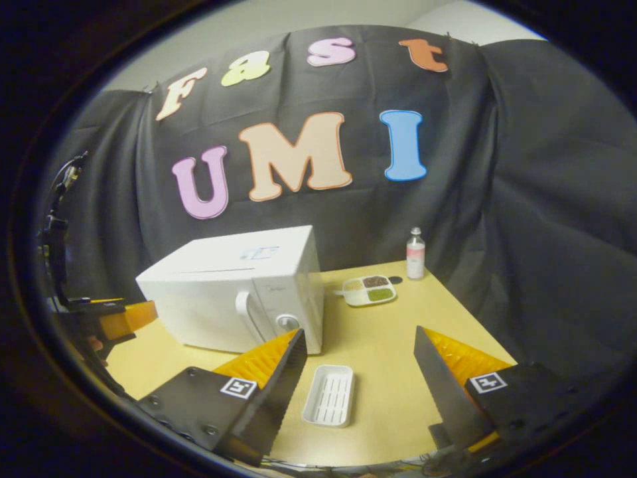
**Question:** The small bottle at (415,254) to the spot at (192,172), how far? Answer NOT_FOUND if you can't see it.
**Answer:** about 36.6 in

**Question:** The spot at (429,233): less than 50 in from camera? Yes or no?
**Answer:** yes

**Question:** At which pixel can you see a food tray, and how far away, in inches? Answer NOT_FOUND if you can't see it.
**Answer:** (369,290), 24.7 in

**Question:** Nearer to camera: the white ribbed dish, or the spot at (392,188)? Answer NOT_FOUND if you can't see it.
**Answer:** the white ribbed dish

